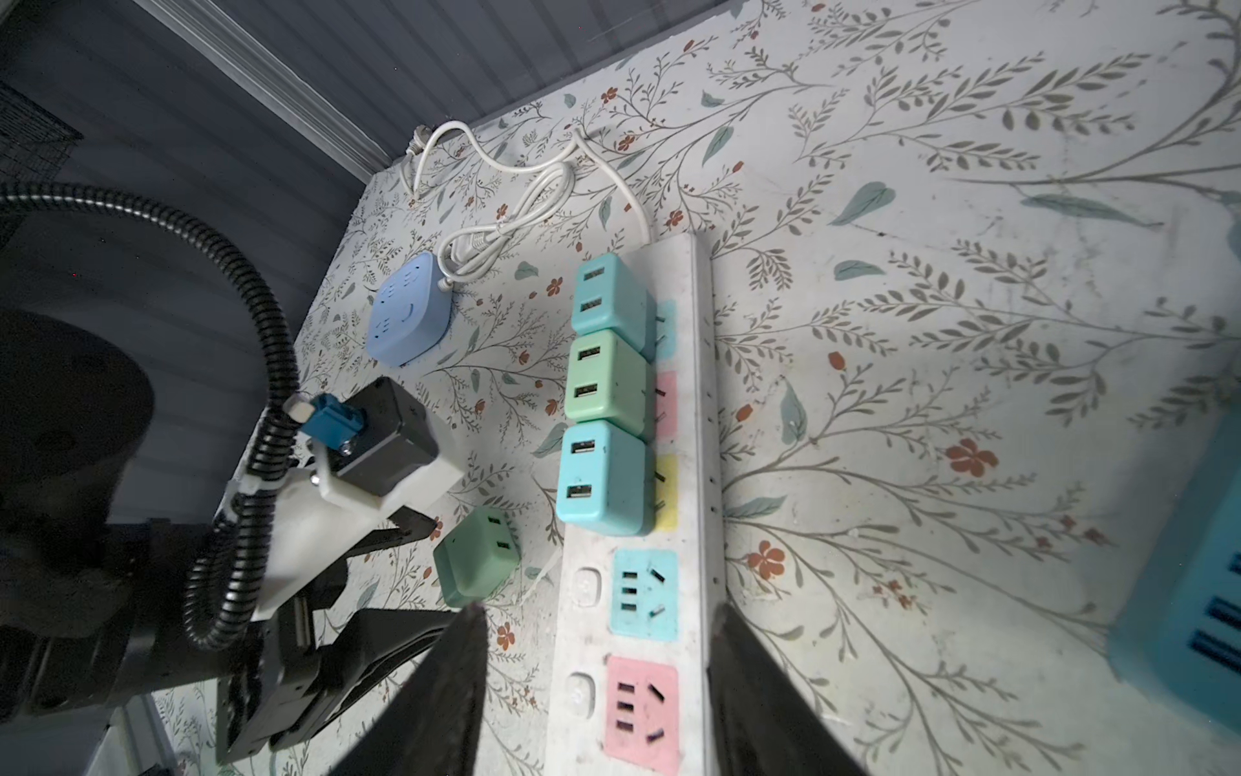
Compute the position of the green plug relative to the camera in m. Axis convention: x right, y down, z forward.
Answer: (-0.072, 0.105, 0.266)
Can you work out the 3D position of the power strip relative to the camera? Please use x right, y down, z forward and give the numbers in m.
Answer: (0.046, 0.027, 0.211)
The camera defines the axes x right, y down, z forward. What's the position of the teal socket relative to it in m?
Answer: (0.021, 0.092, 0.197)
